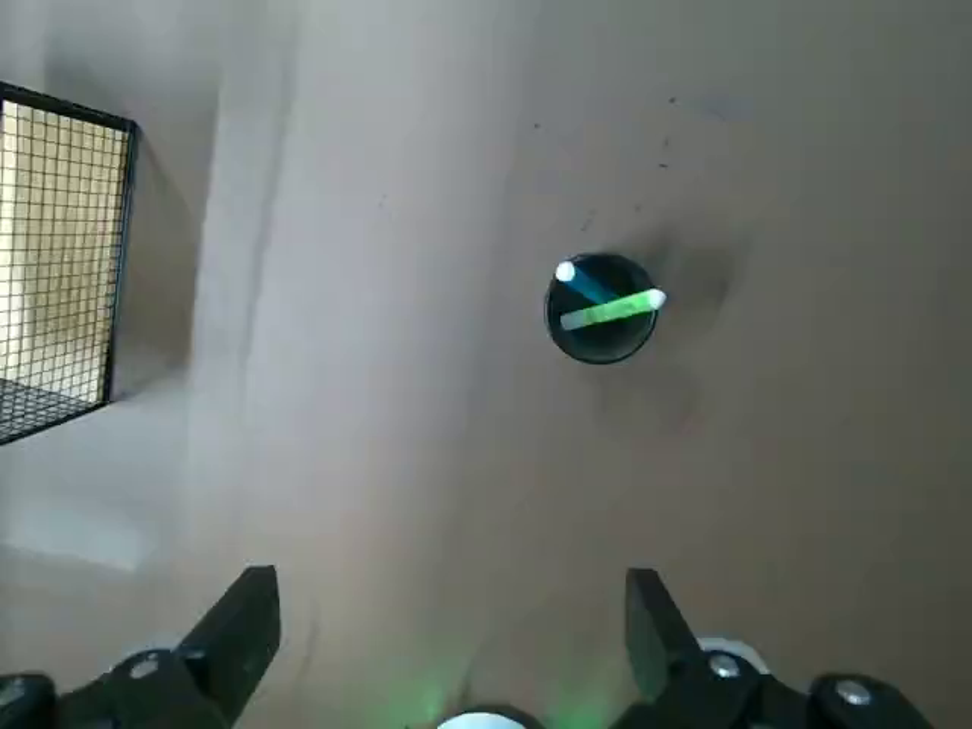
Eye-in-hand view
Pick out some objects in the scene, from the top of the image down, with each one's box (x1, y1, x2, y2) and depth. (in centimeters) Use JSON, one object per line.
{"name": "black wire mesh basket", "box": [0, 84, 138, 445], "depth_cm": 57.1}
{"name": "black cup", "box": [545, 254, 658, 364], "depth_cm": 49.0}
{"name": "blue marker", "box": [554, 261, 617, 304], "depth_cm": 44.9}
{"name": "green marker", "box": [560, 289, 667, 331], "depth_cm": 45.4}

